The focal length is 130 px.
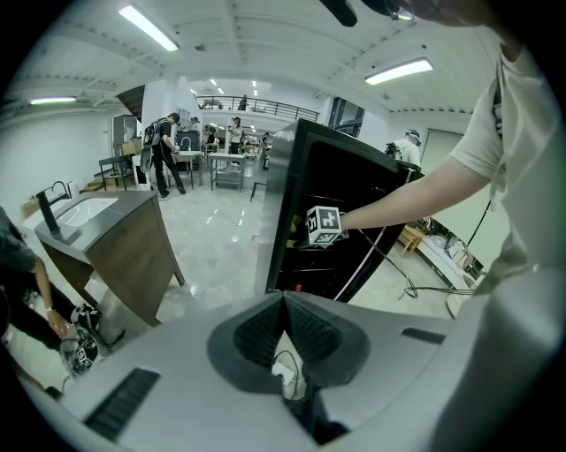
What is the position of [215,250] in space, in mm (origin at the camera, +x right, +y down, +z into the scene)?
(-704, 259, 1319)

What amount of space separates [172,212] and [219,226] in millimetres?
916

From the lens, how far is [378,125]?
2.704m

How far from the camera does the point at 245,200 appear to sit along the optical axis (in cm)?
252.1

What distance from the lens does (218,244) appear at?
1.402 m

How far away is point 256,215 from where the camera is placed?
6.921 ft

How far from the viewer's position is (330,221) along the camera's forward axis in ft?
1.041

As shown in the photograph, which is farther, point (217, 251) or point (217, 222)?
point (217, 222)

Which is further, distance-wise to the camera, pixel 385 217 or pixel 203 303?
pixel 203 303

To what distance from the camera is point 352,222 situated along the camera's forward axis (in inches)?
12.50

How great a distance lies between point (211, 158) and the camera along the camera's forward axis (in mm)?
2422

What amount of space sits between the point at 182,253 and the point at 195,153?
2.507 metres

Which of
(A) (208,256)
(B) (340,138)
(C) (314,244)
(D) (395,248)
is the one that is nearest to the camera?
(B) (340,138)

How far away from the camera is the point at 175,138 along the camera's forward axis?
7.612 feet

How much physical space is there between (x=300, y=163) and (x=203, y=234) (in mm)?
1604

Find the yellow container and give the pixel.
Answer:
(291, 230)

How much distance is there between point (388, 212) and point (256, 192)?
301.1cm

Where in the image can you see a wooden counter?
[115, 239]

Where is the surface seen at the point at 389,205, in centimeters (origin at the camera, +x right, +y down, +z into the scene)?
(24.5, -4.7, 25.5)
